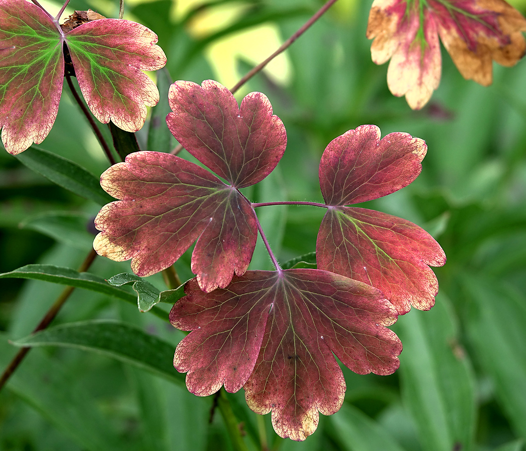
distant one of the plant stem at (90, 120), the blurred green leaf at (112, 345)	The blurred green leaf
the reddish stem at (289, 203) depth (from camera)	13 centimeters
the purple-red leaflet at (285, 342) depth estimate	13 centimeters
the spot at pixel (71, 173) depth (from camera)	16 centimeters
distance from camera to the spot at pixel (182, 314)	13 centimeters
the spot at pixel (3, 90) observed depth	13 centimeters
